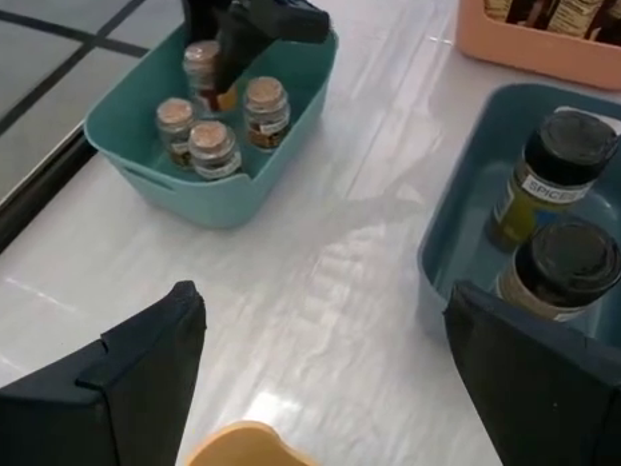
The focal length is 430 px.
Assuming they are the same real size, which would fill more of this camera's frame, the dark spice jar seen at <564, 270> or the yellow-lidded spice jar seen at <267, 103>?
the dark spice jar
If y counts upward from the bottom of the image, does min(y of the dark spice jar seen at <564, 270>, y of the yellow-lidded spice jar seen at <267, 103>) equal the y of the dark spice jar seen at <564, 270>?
yes
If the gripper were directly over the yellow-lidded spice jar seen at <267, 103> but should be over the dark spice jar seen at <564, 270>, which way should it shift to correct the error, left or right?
right
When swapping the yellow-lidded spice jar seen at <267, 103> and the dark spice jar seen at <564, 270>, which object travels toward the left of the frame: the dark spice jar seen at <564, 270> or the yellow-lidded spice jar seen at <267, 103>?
the dark spice jar
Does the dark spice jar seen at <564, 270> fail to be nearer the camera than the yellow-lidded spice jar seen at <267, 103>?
no
